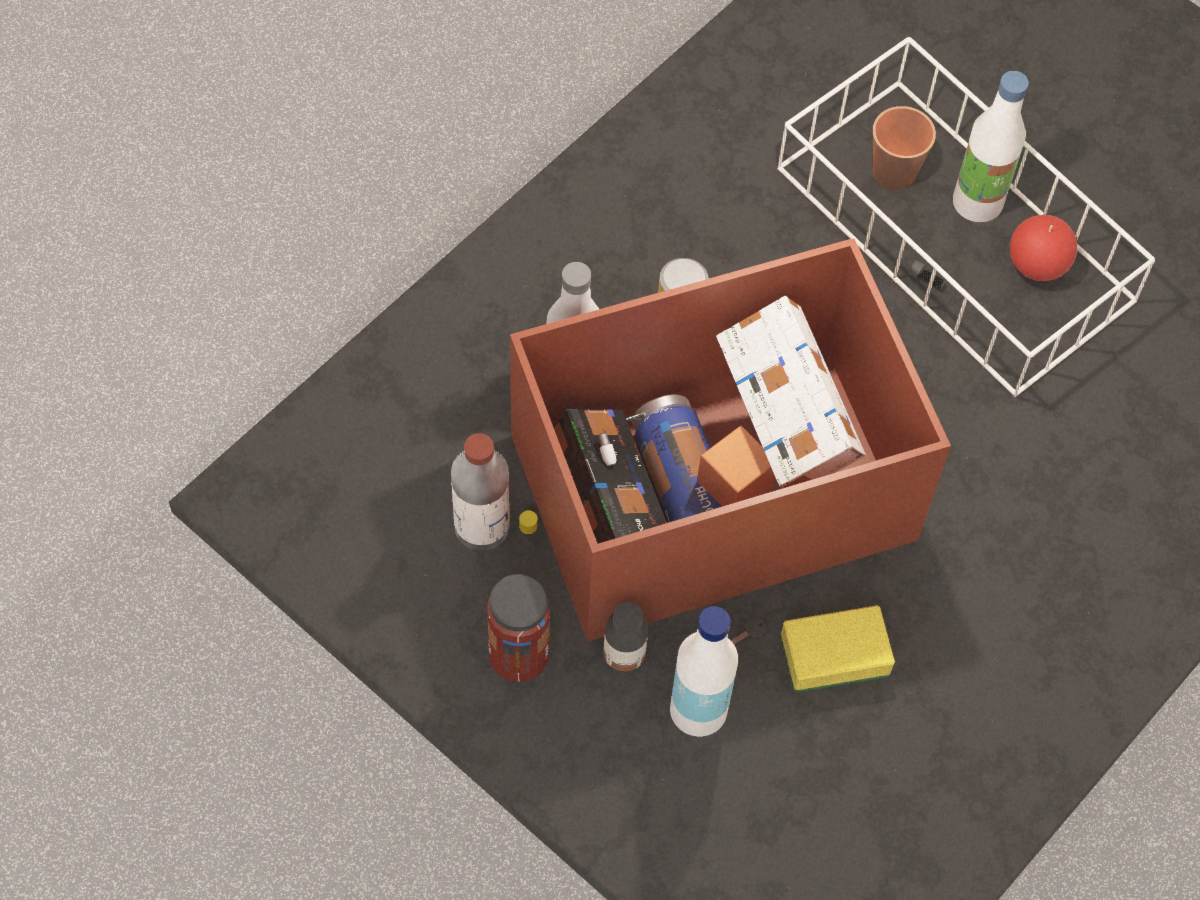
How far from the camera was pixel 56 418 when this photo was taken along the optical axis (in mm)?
3571

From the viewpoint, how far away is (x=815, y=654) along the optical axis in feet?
7.94

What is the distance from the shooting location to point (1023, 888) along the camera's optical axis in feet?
10.72

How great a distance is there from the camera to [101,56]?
12.771 feet

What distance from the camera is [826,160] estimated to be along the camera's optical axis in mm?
2645

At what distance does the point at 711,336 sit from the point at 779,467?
20.1 centimetres

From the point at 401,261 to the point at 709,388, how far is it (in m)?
1.22

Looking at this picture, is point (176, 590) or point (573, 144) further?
point (176, 590)

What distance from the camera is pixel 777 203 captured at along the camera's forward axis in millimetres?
2726

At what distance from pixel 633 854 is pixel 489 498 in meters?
0.39

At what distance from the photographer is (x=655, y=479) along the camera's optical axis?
8.197 ft

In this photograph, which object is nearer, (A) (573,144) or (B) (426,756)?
(A) (573,144)

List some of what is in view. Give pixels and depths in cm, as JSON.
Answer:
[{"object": "cup", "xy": [900, 146], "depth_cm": 274.6}, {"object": "sponge", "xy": [837, 648], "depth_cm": 242.3}]

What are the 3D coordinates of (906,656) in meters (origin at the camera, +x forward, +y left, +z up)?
(2.462, -0.325, -0.219)

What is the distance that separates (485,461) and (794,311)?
36.2 cm

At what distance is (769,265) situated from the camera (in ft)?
7.96

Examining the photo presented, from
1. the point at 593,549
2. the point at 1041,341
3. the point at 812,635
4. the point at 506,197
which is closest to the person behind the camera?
the point at 593,549

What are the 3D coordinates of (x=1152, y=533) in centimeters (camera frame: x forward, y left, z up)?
(253.9, -60.3, -9.1)
